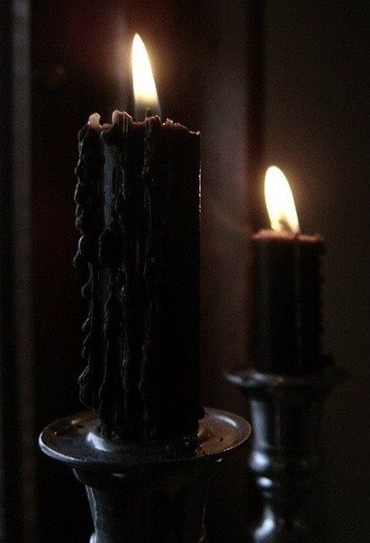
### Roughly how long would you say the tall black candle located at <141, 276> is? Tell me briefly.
Around 0.087 metres long.

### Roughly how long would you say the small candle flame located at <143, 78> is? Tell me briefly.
Around 0.024 metres long.

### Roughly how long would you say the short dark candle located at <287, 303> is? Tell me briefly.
Around 0.055 metres long.

